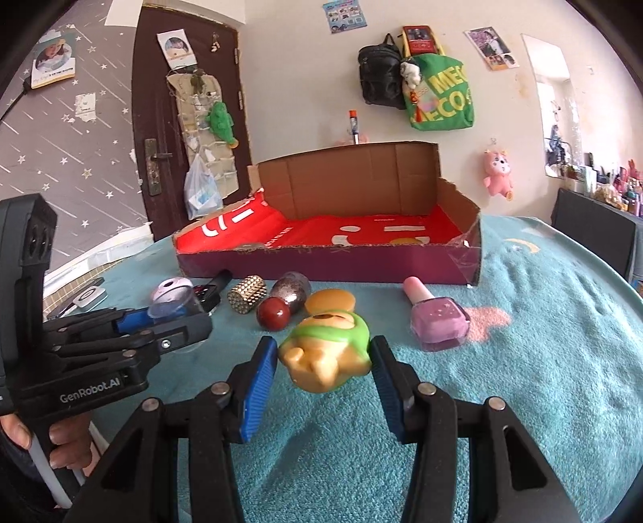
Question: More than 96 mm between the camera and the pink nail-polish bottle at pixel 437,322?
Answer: Yes

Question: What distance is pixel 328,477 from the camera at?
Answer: 81 mm

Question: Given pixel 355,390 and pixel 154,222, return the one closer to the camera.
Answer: Pixel 355,390

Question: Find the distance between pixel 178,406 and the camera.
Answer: 67 mm

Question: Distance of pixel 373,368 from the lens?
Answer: 104 mm

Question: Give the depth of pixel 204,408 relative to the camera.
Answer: 64 mm

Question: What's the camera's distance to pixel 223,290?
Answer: 260 mm

